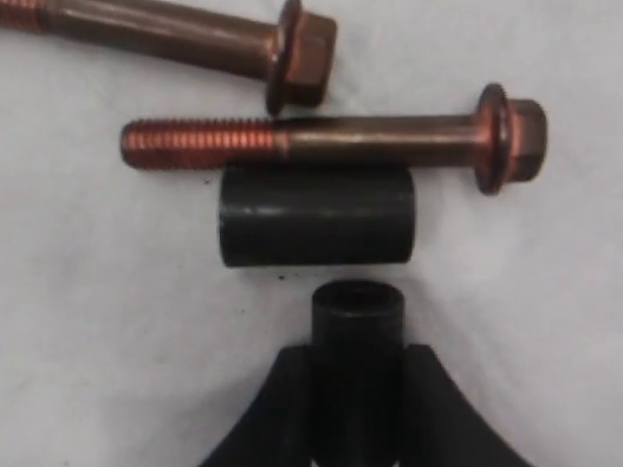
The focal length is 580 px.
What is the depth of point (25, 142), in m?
0.11
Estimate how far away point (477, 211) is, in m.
0.12
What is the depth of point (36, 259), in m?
0.12
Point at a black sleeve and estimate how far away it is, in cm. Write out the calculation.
Location: (315, 214)
Edges: (219, 217), (415, 215)
Apparent size = √((415 − 219)² + (217 − 215)²) = 196 px
True size ≈ 3.5 cm
Depth = focal length × true size / apparent size = 580 × 3.5 / 196 = 10.4 cm
